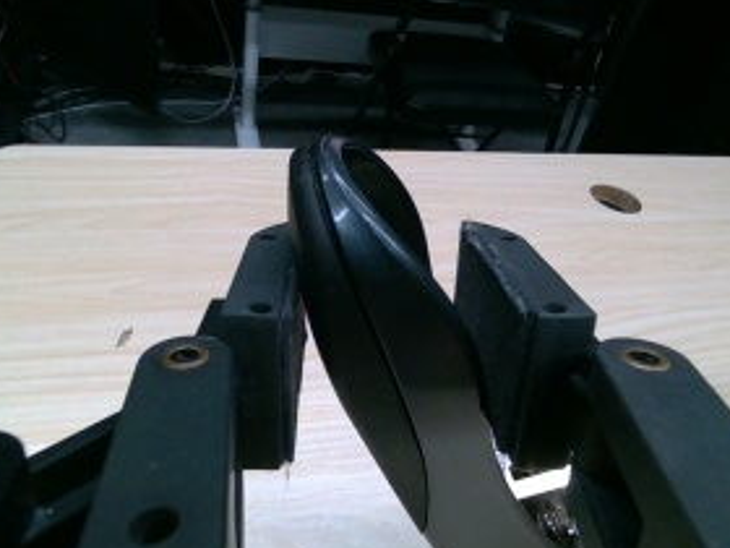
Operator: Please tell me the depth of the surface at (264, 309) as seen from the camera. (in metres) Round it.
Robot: 0.08
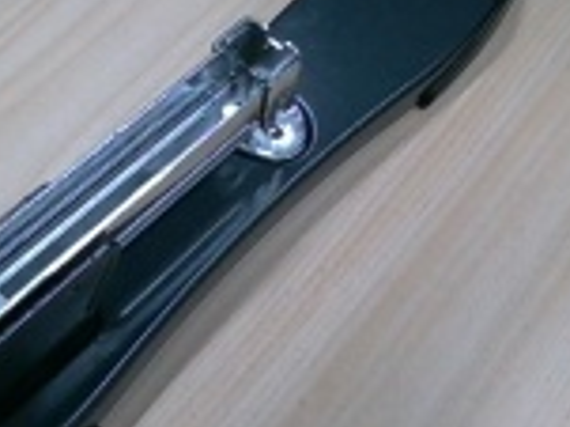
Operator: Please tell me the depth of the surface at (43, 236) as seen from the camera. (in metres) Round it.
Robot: 0.17
